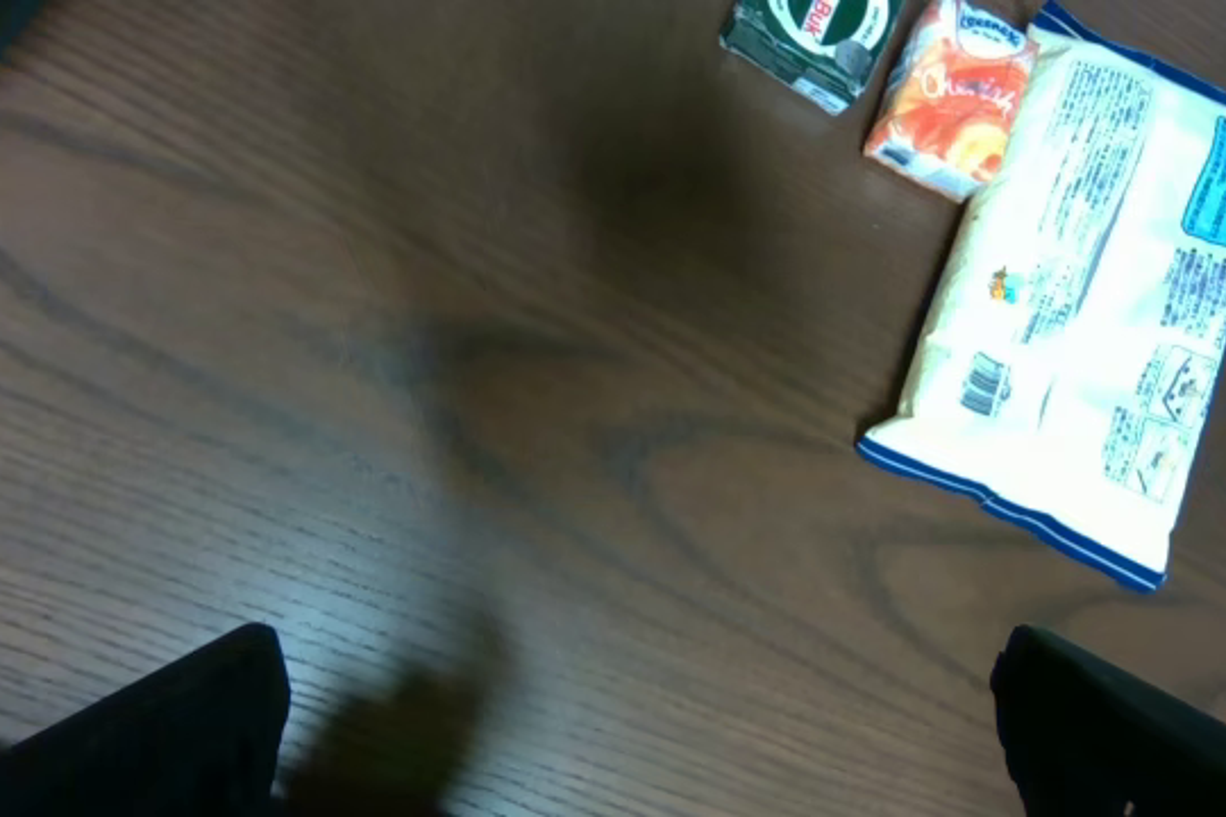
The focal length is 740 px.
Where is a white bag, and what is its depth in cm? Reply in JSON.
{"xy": [1045, 423], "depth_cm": 29.3}
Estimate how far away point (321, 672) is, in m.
0.256
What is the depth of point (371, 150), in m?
0.271
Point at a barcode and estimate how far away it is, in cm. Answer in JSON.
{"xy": [984, 384], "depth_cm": 29.5}
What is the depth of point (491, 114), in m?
0.283
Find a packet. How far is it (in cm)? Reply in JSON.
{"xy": [959, 78], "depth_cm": 30.1}
